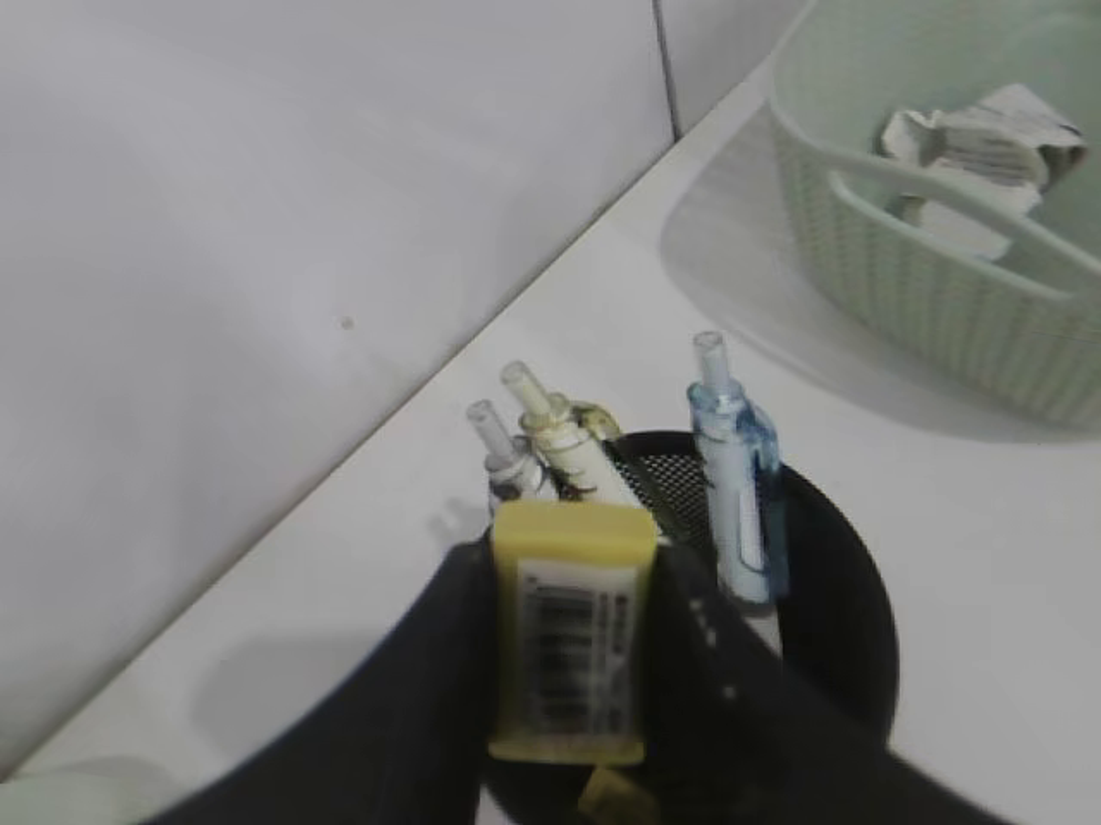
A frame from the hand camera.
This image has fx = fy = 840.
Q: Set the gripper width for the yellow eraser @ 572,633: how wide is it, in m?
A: 0.017 m
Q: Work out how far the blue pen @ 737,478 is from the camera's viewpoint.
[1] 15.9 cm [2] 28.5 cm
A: 1
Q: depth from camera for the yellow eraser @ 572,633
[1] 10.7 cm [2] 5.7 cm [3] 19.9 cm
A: 1
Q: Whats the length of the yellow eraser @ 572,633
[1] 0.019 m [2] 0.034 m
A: 2
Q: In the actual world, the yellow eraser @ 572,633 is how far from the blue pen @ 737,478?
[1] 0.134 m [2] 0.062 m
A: 2
